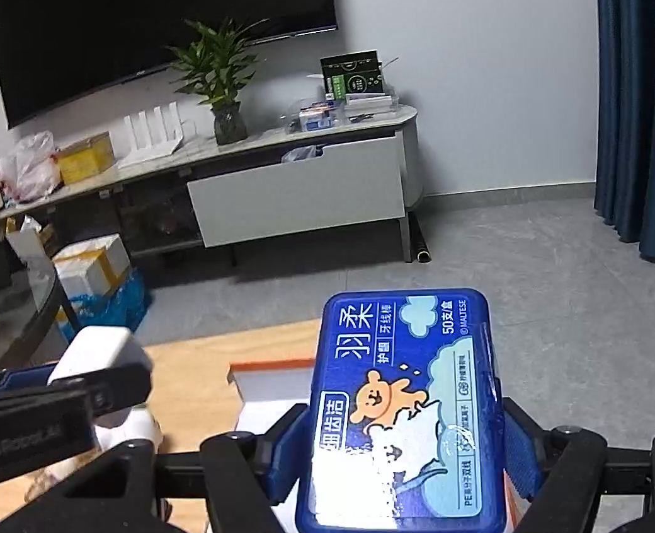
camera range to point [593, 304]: 1.072 m
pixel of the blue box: [404, 412]
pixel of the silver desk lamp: not found
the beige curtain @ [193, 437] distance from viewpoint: no beige curtain in view
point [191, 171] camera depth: 1.351 m
